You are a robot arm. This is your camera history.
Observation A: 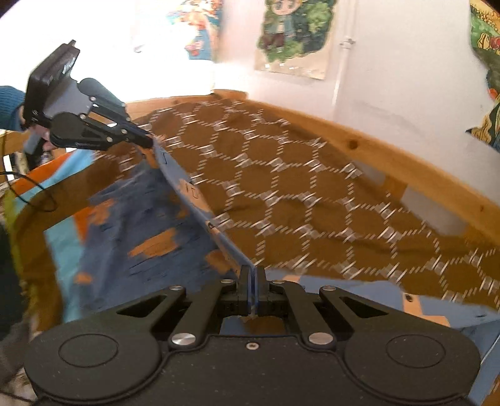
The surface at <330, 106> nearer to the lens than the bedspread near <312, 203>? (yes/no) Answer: No
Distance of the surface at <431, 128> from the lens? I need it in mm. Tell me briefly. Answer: I'd estimate 340 mm.
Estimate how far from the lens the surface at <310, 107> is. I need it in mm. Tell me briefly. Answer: Estimated at 541 mm.
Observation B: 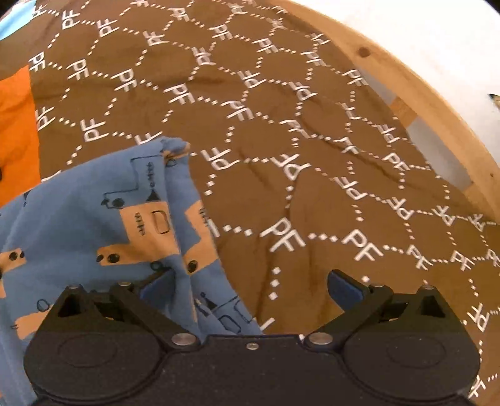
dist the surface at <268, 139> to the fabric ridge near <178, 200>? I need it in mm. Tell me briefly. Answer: 124 mm or so.
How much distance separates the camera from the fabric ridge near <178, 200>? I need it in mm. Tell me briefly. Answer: Close to 170 mm.
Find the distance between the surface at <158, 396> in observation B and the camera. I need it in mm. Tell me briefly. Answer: Depth: 34 mm.
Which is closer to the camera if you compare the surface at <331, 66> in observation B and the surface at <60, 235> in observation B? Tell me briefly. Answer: Looks like the surface at <60, 235> in observation B.
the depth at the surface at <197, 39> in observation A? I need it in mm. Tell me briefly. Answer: The camera is 573 mm from the surface at <197, 39> in observation A.
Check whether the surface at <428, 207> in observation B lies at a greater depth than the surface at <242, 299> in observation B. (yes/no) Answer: Yes
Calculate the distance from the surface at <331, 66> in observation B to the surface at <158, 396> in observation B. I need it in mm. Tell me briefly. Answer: Roughly 403 mm in a straight line.
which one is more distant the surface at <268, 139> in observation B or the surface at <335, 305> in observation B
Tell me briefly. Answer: the surface at <268, 139> in observation B
